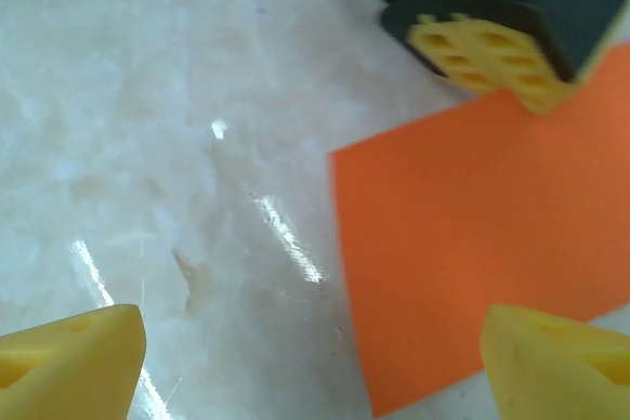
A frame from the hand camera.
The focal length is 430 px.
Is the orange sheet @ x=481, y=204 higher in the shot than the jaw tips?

Yes.

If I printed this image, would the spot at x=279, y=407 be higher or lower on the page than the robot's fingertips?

In the image, the spot at x=279, y=407 appears lower than the robot's fingertips.

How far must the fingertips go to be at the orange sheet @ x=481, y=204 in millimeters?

104 mm from the fingertips.

